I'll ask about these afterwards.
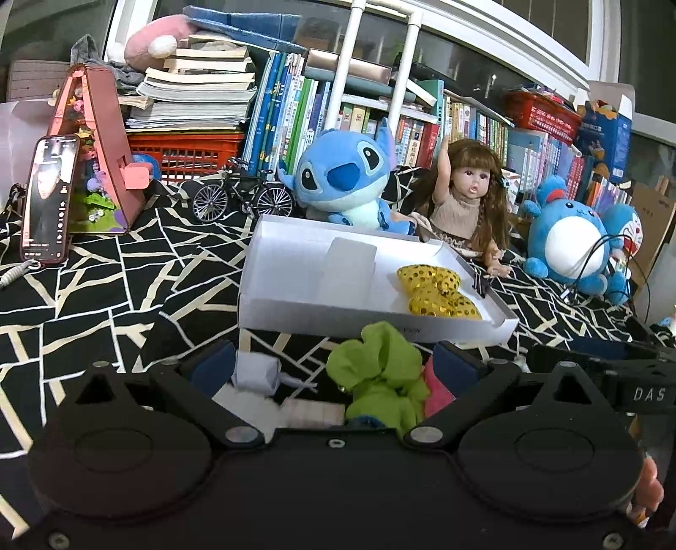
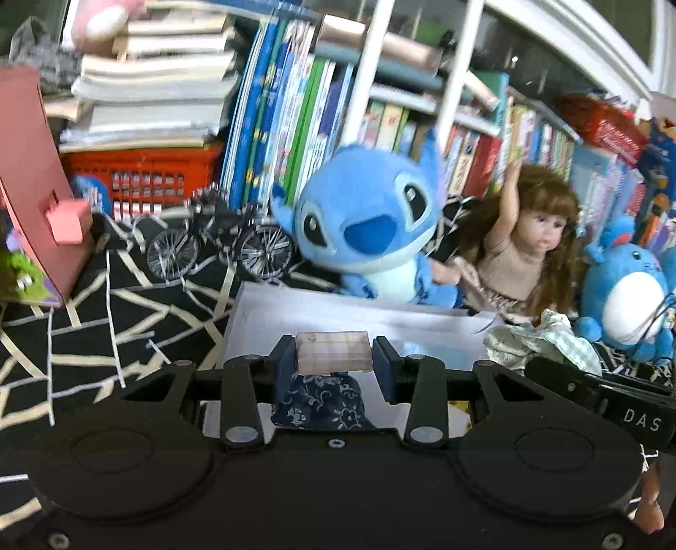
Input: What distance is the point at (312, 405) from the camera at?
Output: 0.184 meters
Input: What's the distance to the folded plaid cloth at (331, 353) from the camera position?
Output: 0.146 meters
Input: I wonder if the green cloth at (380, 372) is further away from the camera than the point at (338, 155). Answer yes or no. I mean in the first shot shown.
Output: no
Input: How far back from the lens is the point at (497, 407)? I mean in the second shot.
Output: 0.064 meters
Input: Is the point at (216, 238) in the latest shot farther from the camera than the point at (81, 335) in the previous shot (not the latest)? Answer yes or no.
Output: yes
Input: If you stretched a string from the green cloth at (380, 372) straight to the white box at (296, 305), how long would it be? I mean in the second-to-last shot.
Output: 0.096 meters
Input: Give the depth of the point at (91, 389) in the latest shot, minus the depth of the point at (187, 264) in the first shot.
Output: -0.159 meters
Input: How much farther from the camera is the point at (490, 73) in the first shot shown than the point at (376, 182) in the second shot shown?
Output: 0.472 meters
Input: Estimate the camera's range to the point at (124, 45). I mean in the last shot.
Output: 0.244 meters
